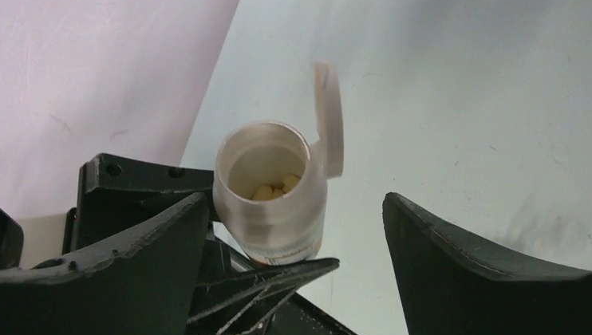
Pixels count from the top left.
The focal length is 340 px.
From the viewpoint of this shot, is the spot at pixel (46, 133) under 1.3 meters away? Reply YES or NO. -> YES
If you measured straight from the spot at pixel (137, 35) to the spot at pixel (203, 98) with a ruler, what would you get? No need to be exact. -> 0.18 meters
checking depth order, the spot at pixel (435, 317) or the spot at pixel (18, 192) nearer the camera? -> The spot at pixel (435, 317)
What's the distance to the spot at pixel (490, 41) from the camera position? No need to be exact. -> 0.37 meters
